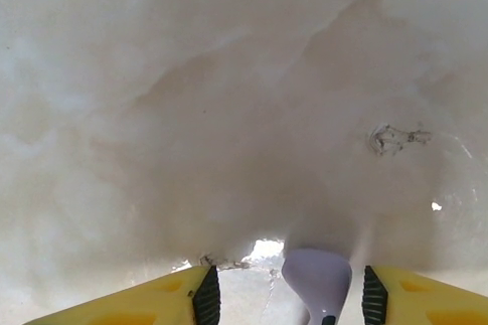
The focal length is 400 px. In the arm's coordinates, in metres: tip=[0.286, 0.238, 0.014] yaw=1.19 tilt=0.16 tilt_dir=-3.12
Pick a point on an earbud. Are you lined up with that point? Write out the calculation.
Earbud: at (320, 275)
Going straight down, the gripper lands at: (293, 276)
Error right in the image ≈ 0.007 m
Error up in the image ≈ 0.002 m
Image right, in the arm's axes = (cos(yaw), sin(yaw)) = (cos(1.19), sin(1.19)) = (0.372, 0.928)
Image up, in the arm's axes = (-sin(yaw), cos(yaw)) = (-0.928, 0.372)
Move = error right × image right + error up × image up = 0.007 × (0.372, 0.928) + 0.002 × (-0.928, 0.372) = (0.001, 0.007) m
Target = tip + move = (0.286, 0.238) + (0.001, 0.007) = (0.287, 0.245) m
Length of the move = √(0.001² + 0.007²) = 0.007 m
Lined up (within 0.02 m)? 0.007 < 0.02, so yes
